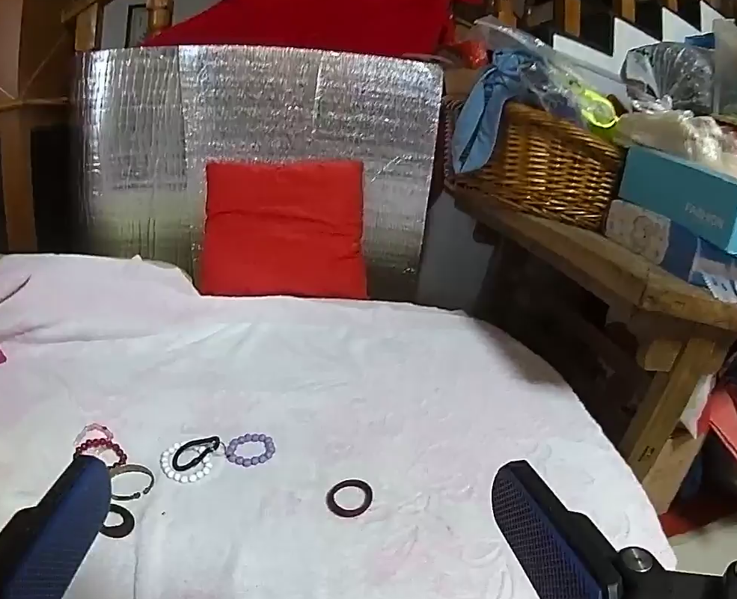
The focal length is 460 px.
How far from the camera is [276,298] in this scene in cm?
90.4

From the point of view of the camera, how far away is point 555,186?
83.0 centimetres

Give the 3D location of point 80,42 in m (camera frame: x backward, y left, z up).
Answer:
(-0.925, 0.748, 0.725)

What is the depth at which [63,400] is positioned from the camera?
520mm

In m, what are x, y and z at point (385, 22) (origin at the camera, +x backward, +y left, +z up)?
(-1.018, -0.069, 0.703)

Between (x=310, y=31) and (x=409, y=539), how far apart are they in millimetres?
1103

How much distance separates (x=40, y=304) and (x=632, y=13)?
5.882ft

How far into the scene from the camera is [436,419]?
617mm

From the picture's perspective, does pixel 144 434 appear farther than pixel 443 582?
Yes

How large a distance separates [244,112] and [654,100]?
100.6 cm

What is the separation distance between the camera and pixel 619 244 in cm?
78.0

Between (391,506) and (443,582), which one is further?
(391,506)

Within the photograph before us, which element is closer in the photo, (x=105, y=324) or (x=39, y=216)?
(x=105, y=324)

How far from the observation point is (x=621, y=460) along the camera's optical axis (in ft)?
1.915

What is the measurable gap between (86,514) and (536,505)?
3.93 inches

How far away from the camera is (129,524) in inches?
14.33

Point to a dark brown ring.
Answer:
[349, 498]

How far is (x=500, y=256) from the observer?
1.306m
